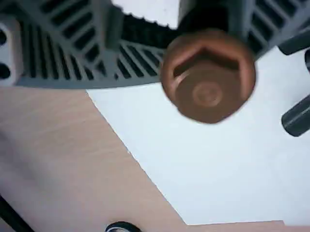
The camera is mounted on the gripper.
Operator: The spot at (220, 52) is how far from the camera in cm? Answer in JSON.
Robot: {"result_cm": 7.0}
